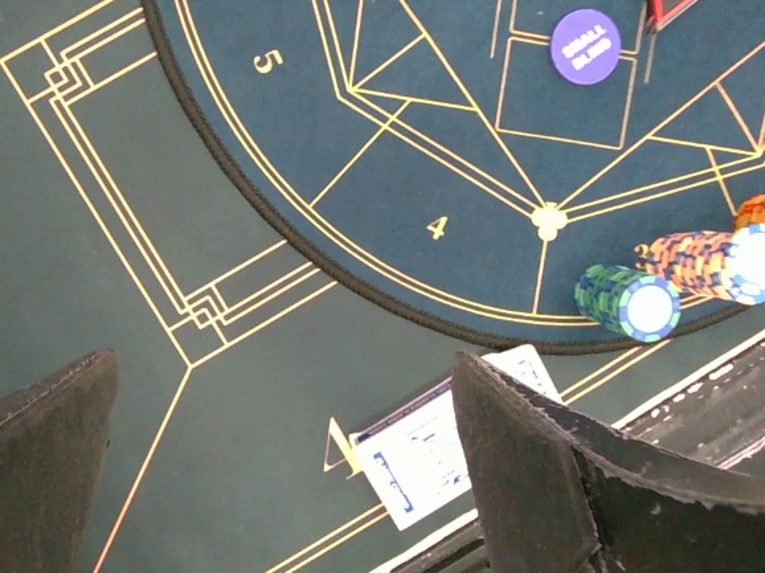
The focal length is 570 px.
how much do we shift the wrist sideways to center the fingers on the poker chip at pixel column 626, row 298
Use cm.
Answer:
Best guess: 19.4 cm right.
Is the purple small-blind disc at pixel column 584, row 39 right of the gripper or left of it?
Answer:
Going by the photo, right.
